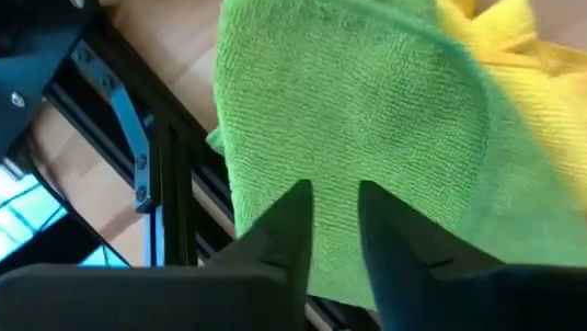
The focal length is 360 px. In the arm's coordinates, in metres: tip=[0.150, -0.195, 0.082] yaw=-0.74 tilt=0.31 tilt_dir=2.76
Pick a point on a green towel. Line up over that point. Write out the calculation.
Green towel: at (370, 101)
Going straight down, the gripper lands at: (356, 152)
Gap right in the picture ≈ 0.004 m
Gap up in the picture ≈ 0.020 m
Picture right, in the arm's axes = (cos(yaw), sin(yaw)) = (cos(-0.74), sin(-0.74)) = (0.738, -0.674)
Picture up, in the arm's axes = (-sin(yaw), cos(yaw)) = (0.674, 0.738)
Move = gap right · picture right + gap up · picture up = 0.004 · (0.738, -0.674) + 0.020 · (0.674, 0.738) = (0.016, 0.012) m
Goal = tip + move = (0.150, -0.195) + (0.016, 0.012) = (0.166, -0.183) m
Distance to move = √(0.016² + 0.012²) = 0.02000 m
Lined up before the move (within 0.02 m)? 0.02000 ≥ 0.02, so no
